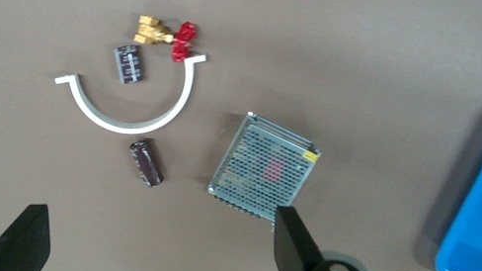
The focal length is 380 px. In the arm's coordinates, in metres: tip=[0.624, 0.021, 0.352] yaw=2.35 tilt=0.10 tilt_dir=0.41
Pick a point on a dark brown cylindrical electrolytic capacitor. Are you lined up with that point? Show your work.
Dark brown cylindrical electrolytic capacitor: pixel (141, 152)
Where the gripper would land: (187, 84)
Error right in the image ≈ -0.062 m
Error up in the image ≈ -0.094 m
Image right, in the arm's axes = (cos(yaw), sin(yaw)) = (cos(2.35), sin(2.35)) = (-0.703, 0.711)
Image up, in the arm's axes = (-sin(yaw), cos(yaw)) = (-0.711, -0.703)
Move = error right × image right + error up × image up = -0.062 × (-0.703, 0.711) + (-0.094) × (-0.711, -0.703) = (0.110, 0.022) m
New position = tip + move = (0.624, 0.021) + (0.110, 0.022) = (0.734, 0.043) m
Distance to move = √(0.110² + 0.022²) = 0.112 m
Lined up (within 0.02 m)? 0.112 ≥ 0.02, so no
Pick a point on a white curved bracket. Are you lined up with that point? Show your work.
White curved bracket: pixel (118, 127)
Where the gripper would land: (187, 84)
Error right in the image ≈ -0.093 m
Error up in the image ≈ -0.059 m
Image right, in the arm's axes = (cos(yaw), sin(yaw)) = (cos(2.35), sin(2.35)) = (-0.703, 0.711)
Image up, in the arm's axes = (-sin(yaw), cos(yaw)) = (-0.711, -0.703)
Move = error right × image right + error up × image up = -0.093 × (-0.703, 0.711) + (-0.059) × (-0.711, -0.703) = (0.107, -0.025) m
New position = tip + move = (0.624, 0.021) + (0.107, -0.025) = (0.731, -0.004) m
Distance to move = √(0.107² + (-0.025)²) = 0.110 m
Lined up (within 0.02 m)? 0.110 ≥ 0.02, so no
